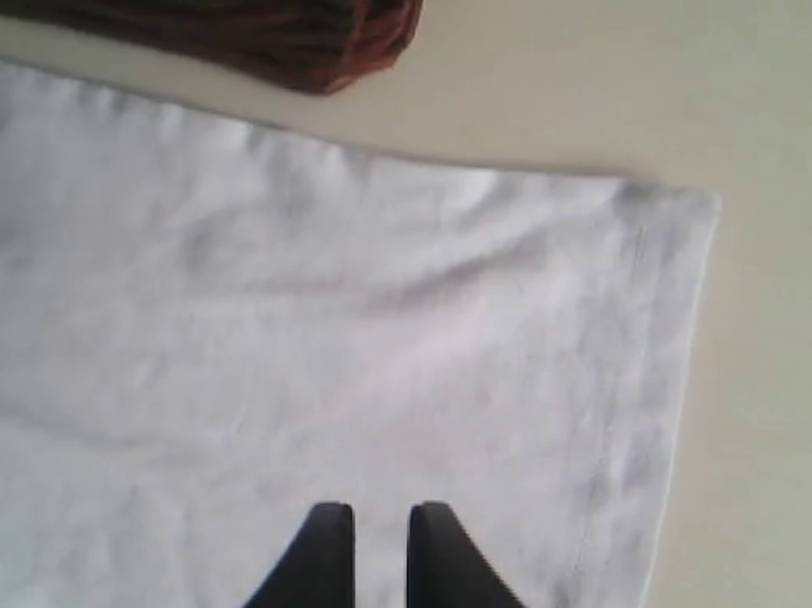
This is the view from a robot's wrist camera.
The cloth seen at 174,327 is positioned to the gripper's left.
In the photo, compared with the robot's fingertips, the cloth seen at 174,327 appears higher.
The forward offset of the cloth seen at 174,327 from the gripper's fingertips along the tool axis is 11.5 centimetres.
